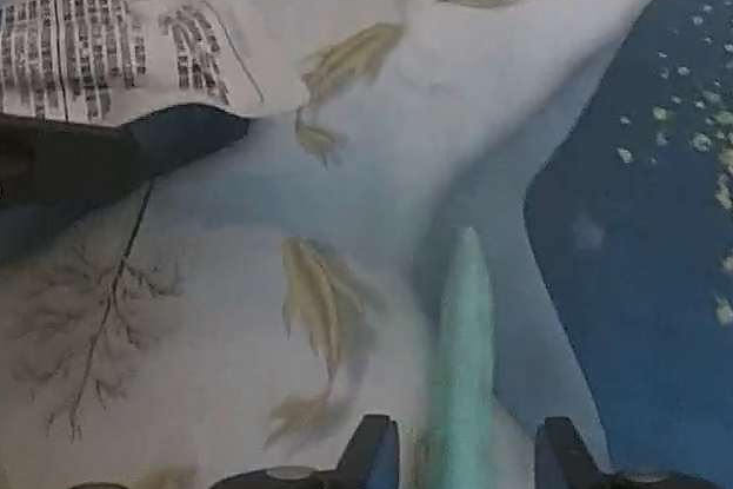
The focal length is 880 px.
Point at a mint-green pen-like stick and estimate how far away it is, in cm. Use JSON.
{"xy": [459, 464], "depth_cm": 16.8}
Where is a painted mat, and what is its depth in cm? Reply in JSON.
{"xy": [724, 180], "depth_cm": 20.8}
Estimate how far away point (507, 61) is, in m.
0.229
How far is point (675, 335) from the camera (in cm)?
18.7
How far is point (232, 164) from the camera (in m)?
0.211
